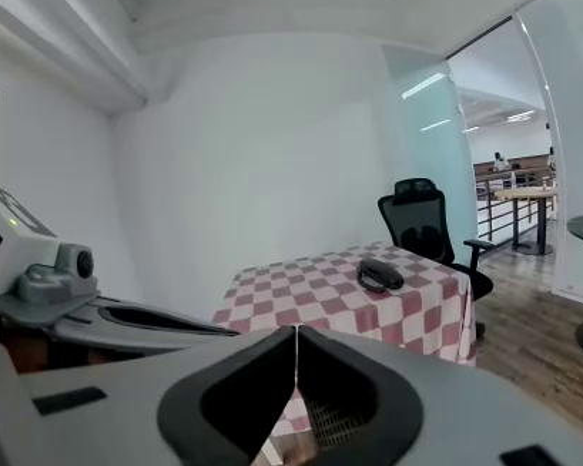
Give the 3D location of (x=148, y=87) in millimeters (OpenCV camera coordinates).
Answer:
(-1012, -1004, 1167)

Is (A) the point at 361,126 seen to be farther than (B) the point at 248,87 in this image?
Yes

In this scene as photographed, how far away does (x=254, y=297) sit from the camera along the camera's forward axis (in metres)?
0.752

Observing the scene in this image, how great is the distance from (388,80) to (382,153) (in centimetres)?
70.4

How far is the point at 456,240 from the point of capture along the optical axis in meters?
1.864

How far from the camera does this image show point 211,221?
60.72 inches

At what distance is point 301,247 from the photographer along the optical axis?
1.668m

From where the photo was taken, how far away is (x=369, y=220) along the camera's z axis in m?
1.732

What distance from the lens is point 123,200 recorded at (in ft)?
4.631

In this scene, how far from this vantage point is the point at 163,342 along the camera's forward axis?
9.1 cm

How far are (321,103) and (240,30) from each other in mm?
922

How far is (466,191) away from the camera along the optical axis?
1.820 meters

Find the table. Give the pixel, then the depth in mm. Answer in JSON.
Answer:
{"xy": [322, 298], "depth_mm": 656}

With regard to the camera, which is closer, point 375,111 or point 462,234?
point 375,111

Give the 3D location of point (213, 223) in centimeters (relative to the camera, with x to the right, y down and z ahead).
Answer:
(-58.0, -7.0, 154.6)

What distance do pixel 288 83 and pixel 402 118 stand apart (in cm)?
104.5

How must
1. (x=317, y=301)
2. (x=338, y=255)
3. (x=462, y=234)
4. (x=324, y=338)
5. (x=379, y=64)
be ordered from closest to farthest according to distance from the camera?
1. (x=324, y=338)
2. (x=317, y=301)
3. (x=338, y=255)
4. (x=379, y=64)
5. (x=462, y=234)

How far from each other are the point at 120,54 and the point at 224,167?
978mm
